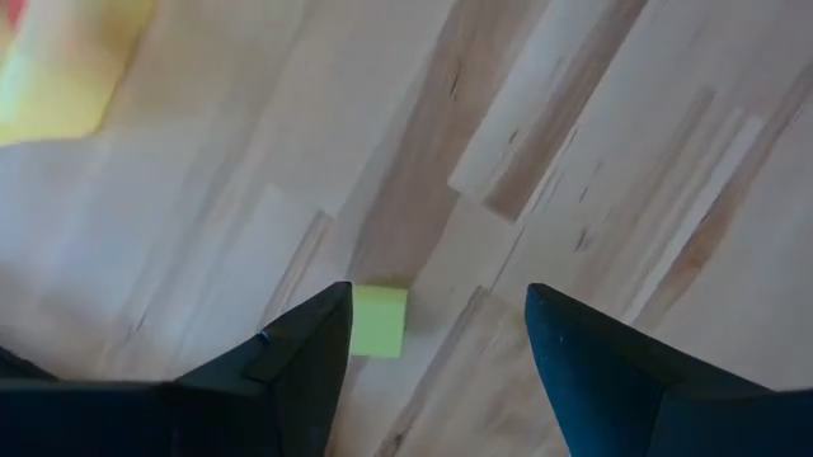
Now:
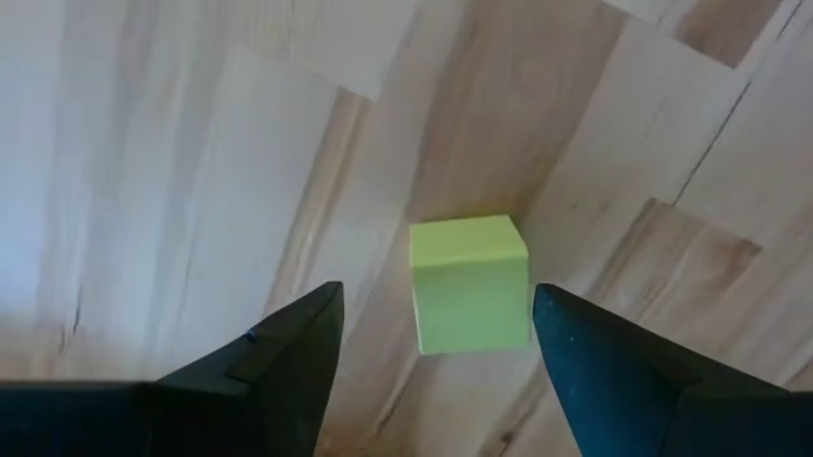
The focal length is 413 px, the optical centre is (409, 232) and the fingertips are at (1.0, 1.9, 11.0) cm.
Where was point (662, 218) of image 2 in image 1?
[485, 300]
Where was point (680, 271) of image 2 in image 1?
[497, 335]
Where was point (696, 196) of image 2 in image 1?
[503, 288]
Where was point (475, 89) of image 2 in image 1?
[385, 218]
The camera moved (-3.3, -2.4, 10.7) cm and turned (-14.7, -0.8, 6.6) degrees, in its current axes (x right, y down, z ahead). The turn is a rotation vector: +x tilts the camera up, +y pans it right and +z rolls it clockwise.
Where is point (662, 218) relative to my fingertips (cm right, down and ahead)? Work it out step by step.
Same point in image 1: (485, 300)
Lens distortion: small
Without the rotation = (485, 300) rotated by (14.7, 0.8, -6.6) degrees = (492, 184)
Shift in x = 492 - 662 = -170 px
Pixels from centre = 492 - 409 = 83 px
Depth = (focal length * move right - pixels from centre * move ahead) / shift = (413 * (-3.3) - 83 * 10.7) / (-170) = (-1362.9 - 888.1) / (-170) = -2251 / (-170) = 13.2 cm
Right of the camera = (x - centre x) * depth / focal length = (662 - 409) * 13.2 / 413 = 8.1 cm
Down from the camera = (y - centre y) * depth / focal length = (218 - 232) * 13.2 / 413 = -0.4 cm
Offset = (right, down, depth) - fingertips = (8.1, -0.4, 13.2) - (1.0, 1.9, 11.0) = (7.1, -2.3, 2.2) cm
Between the fingers? no
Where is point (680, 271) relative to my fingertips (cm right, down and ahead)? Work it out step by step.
Same point in image 1: (497, 335)
Lens distortion: small
Without the rotation = (497, 335) rotated by (14.7, 0.8, -6.6) degrees = (506, 217)
Shift in x = 506 - 680 = -174 px
Pixels from centre = 506 - 409 = 97 px
Depth = (focal length * move right - pixels from centre * move ahead) / shift = (413 * (-3.3) - 97 * 10.7) / (-174) = (-1362.9 - 1037.9) / (-174) = -2400.8 / (-174) = 13.8 cm
Right of the camera = (x - centre x) * depth / focal length = (680 - 409) * 13.8 / 413 = 9.1 cm
Down from the camera = (y - centre y) * depth / focal length = (271 - 232) * 13.8 / 413 = 1.3 cm
Offset = (right, down, depth) - fingertips = (9.1, 1.3, 13.8) - (1.0, 1.9, 11.0) = (8.1, -0.6, 2.8) cm
Between the fingers? no
